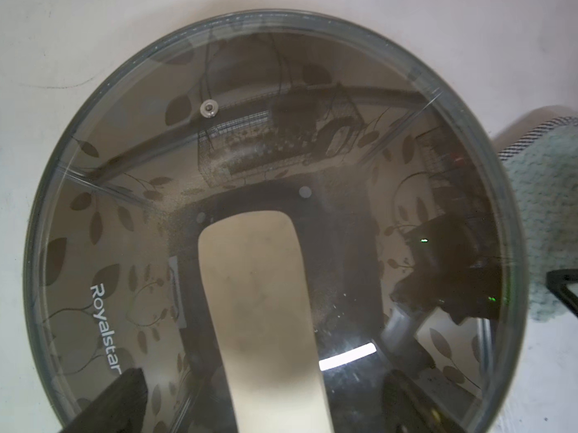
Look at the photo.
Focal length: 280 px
> Fingertips to the handle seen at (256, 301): how far?
2.7cm
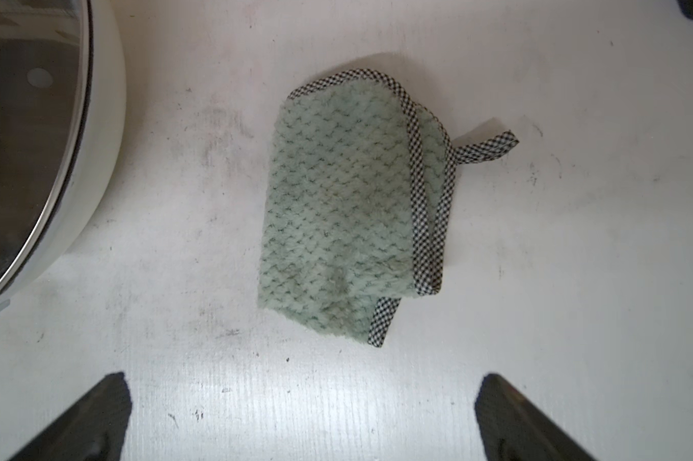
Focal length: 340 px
> Fingertips to the cloth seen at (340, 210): how far?
12.4cm
